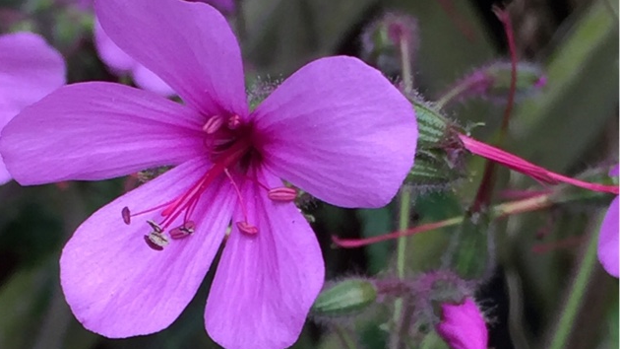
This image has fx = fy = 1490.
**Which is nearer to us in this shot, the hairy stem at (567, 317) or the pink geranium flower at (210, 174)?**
pink geranium flower

